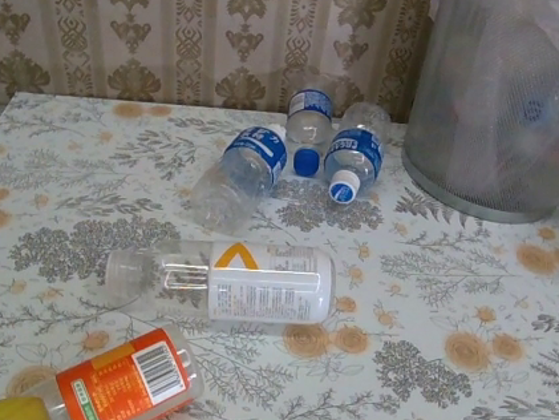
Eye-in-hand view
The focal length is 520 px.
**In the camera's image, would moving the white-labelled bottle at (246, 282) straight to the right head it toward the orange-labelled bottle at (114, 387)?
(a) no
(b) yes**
a

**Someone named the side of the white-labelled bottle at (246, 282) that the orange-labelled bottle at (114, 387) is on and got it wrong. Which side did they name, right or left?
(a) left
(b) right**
b

